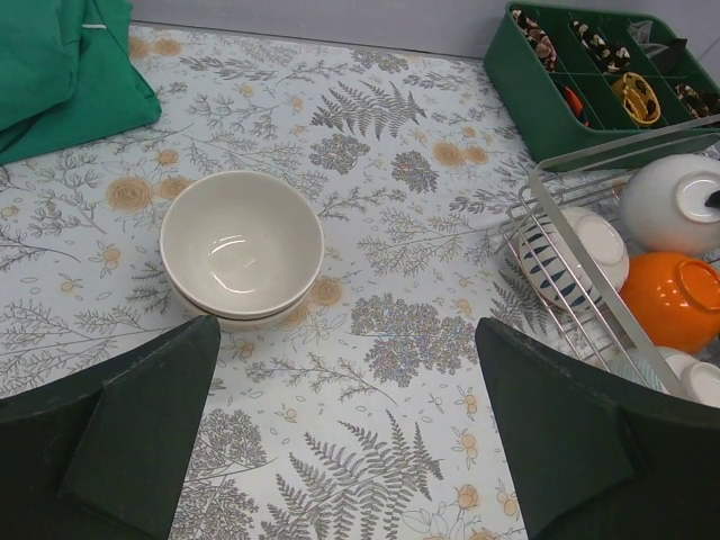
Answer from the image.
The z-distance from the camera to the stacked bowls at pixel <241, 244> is 35.9 cm.
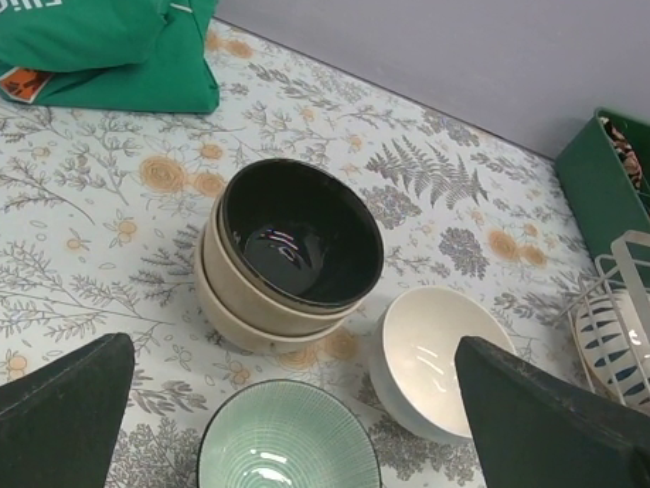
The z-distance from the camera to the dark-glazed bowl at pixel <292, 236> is 39.5 cm.
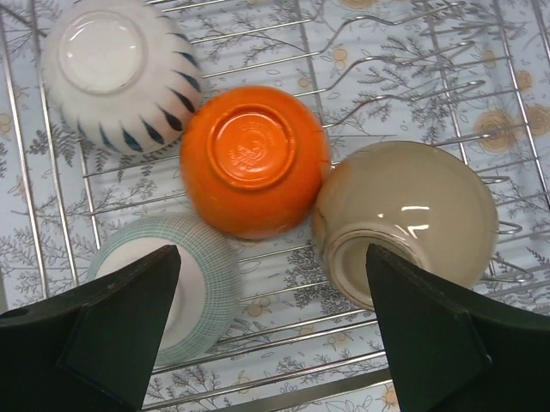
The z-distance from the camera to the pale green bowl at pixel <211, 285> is 21.8 cm.
